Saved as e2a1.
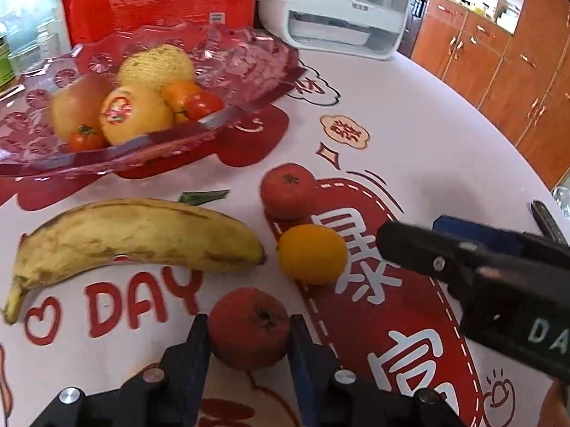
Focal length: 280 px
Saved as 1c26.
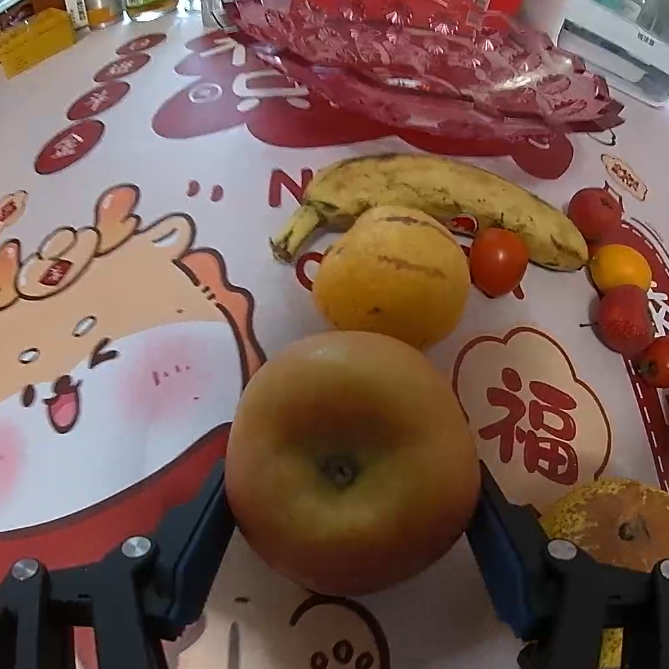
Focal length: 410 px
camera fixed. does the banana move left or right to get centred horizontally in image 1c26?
left
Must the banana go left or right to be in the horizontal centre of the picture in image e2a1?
right
